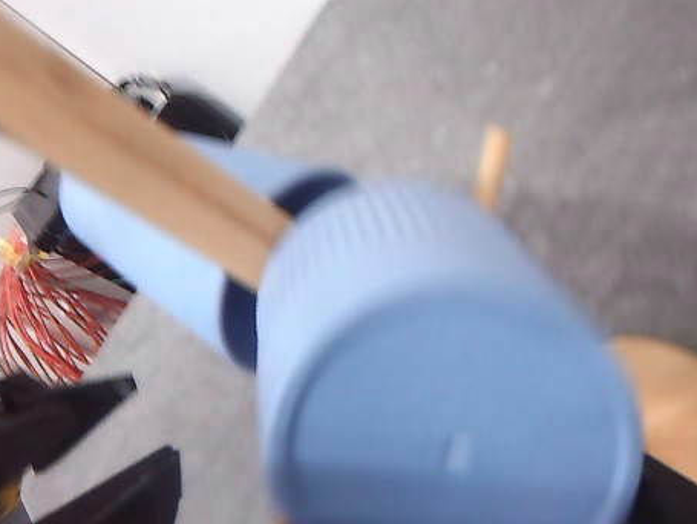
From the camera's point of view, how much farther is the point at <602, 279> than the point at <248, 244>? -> 196 mm
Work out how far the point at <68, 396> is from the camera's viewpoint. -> 352 mm
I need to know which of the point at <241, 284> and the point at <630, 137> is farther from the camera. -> The point at <630, 137>
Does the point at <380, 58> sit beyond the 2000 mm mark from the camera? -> No
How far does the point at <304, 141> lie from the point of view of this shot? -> 793 mm
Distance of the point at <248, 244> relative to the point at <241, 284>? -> 36 mm
